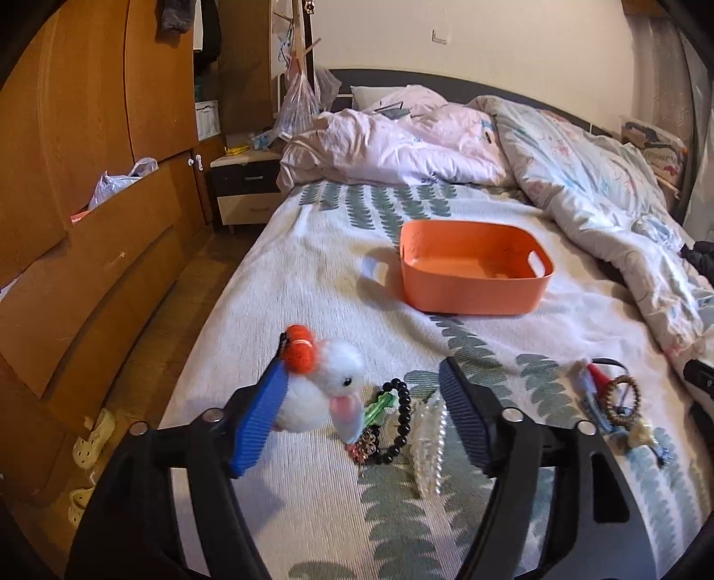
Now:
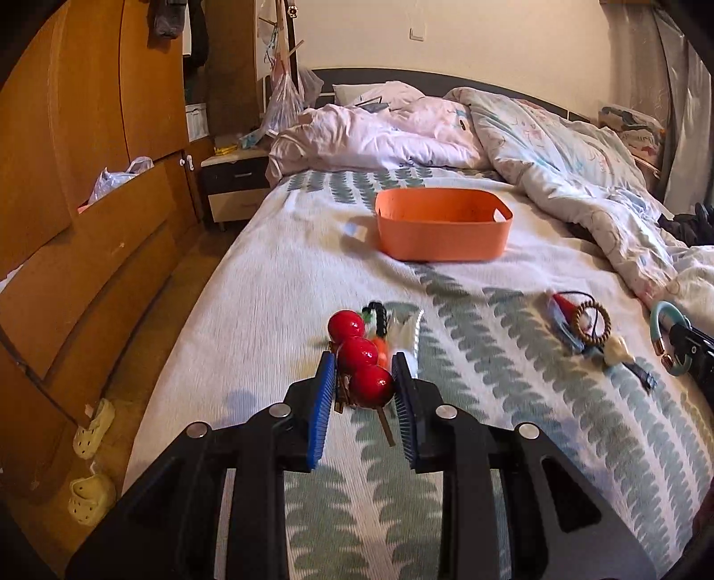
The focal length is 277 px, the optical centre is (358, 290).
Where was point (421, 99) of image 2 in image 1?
[445, 107]
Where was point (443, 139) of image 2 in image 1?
[468, 153]
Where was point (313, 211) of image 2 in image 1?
[326, 237]
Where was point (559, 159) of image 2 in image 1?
[585, 178]
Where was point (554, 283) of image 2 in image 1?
[587, 342]
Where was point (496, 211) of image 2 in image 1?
[532, 254]
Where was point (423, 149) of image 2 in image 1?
[448, 164]
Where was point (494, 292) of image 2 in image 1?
[528, 363]
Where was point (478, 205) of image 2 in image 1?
[512, 244]
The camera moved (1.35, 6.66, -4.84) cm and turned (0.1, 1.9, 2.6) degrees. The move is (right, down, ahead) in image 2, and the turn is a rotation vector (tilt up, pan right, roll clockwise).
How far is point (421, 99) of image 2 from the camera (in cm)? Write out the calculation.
Same point in image 1: (445, 107)
Lens distortion: too large to triangulate
Depth: about 88.5 cm
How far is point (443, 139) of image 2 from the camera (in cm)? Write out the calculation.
Same point in image 1: (468, 153)
Lens distortion: too large to triangulate
Depth: about 81.2 cm
